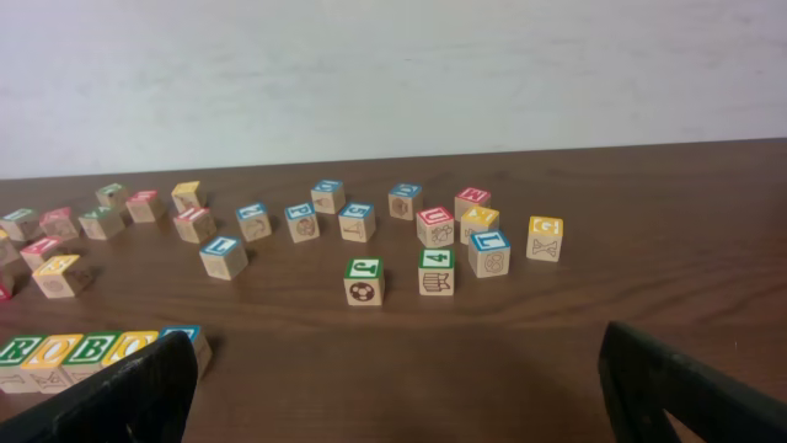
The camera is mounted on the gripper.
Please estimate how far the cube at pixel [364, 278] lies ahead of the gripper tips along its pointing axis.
21.3 cm
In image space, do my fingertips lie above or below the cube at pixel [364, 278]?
Below
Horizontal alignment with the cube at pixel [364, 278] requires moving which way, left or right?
Left
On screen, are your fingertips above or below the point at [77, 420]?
Above
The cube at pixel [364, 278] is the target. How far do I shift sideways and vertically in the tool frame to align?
Left 2.2 cm / down 11.3 cm
